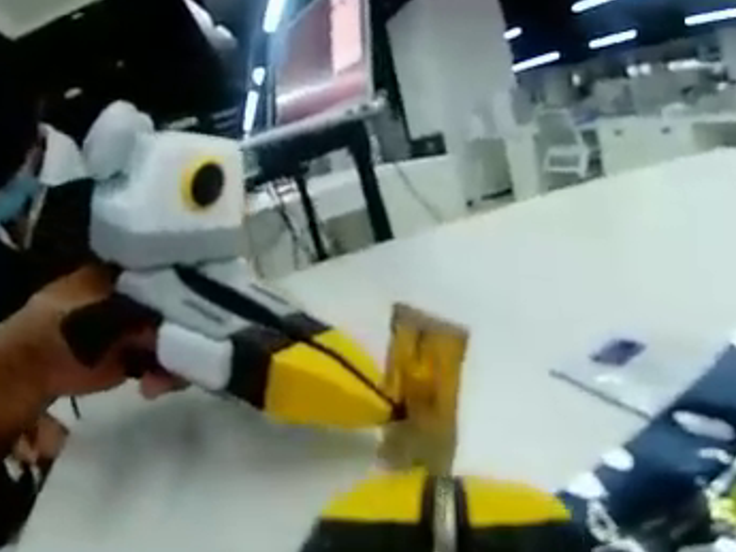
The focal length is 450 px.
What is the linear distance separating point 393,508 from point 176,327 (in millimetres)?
121

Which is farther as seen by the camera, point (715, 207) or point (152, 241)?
point (715, 207)

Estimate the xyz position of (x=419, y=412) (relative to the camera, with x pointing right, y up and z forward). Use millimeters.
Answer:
(17, -48, 153)

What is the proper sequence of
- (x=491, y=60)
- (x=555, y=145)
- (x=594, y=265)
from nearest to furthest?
(x=594, y=265) → (x=555, y=145) → (x=491, y=60)

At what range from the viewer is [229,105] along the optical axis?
211.56 inches

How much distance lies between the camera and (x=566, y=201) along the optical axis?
551 mm

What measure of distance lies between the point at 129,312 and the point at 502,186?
488.8 cm

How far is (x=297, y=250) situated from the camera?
1.94 m

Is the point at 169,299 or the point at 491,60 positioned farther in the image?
the point at 491,60

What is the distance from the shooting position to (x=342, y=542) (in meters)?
0.08

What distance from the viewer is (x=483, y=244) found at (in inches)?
18.16

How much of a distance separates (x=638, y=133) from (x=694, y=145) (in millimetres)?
426

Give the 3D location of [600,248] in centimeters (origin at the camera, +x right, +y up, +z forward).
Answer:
(19.7, 2.5, 34.6)

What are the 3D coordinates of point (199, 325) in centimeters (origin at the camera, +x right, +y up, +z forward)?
(-7.0, -2.0, 17.5)

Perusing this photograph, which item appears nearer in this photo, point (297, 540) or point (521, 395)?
point (297, 540)

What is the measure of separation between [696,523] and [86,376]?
0.28 m

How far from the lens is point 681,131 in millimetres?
1988

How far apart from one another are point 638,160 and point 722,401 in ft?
9.32

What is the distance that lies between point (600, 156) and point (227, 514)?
11.121ft

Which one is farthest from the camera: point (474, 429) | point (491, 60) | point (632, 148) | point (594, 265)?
point (491, 60)

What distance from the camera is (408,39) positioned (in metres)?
4.63

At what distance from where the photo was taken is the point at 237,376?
172 millimetres

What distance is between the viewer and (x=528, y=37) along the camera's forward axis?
4.93 meters
